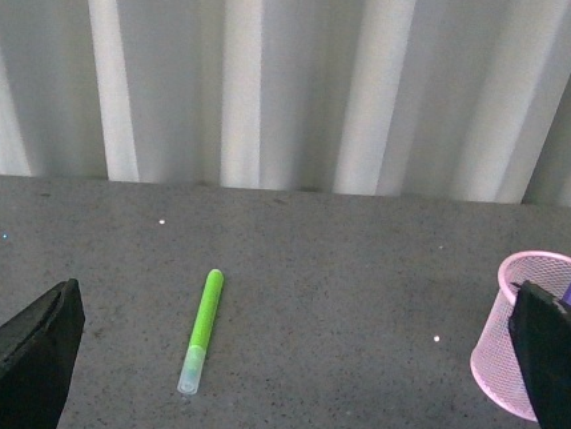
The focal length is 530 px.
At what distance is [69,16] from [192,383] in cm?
42.8

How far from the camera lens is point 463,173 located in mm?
699

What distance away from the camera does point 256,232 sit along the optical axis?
595 millimetres

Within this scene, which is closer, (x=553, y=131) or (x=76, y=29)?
(x=76, y=29)

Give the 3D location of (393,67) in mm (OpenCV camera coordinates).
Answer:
(115, -159, 575)

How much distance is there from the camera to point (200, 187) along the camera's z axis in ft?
2.177

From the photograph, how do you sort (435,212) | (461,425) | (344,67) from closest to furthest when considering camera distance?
(461,425)
(344,67)
(435,212)

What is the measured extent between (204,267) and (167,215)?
0.103 meters

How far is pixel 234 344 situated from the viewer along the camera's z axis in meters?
0.456

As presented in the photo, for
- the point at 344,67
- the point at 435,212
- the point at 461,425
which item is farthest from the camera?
the point at 435,212

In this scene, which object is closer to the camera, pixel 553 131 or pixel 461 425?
pixel 461 425

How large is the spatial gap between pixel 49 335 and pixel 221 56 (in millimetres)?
550

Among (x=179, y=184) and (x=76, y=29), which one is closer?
(x=76, y=29)

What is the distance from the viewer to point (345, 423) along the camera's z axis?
405mm

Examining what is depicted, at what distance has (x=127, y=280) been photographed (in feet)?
1.671

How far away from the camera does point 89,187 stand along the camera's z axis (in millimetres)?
643

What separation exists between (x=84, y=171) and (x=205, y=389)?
0.404 m

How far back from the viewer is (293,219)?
2.051 ft

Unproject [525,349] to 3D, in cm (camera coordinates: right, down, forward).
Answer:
(4.3, 2.4, 10.0)

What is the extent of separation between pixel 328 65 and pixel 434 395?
37.3 centimetres

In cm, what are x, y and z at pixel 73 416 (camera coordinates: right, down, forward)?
(-15.5, 14.8, 38.2)

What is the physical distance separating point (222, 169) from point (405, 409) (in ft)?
1.204

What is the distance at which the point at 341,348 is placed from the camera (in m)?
0.465
